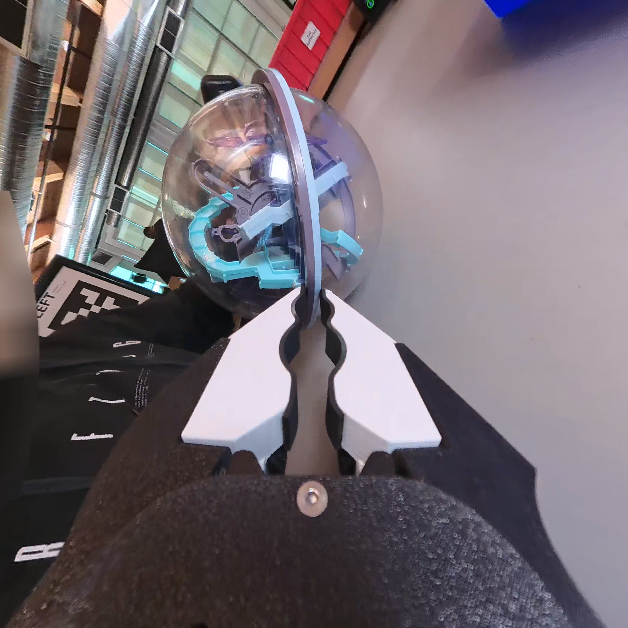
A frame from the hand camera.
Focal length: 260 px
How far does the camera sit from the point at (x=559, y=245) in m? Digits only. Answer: 0.120
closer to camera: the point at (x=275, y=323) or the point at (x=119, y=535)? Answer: point at (x=119, y=535)
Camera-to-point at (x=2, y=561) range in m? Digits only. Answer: 0.210
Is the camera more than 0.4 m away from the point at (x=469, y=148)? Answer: No.
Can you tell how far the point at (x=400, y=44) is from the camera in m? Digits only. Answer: 0.380
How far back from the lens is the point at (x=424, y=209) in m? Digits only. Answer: 0.204
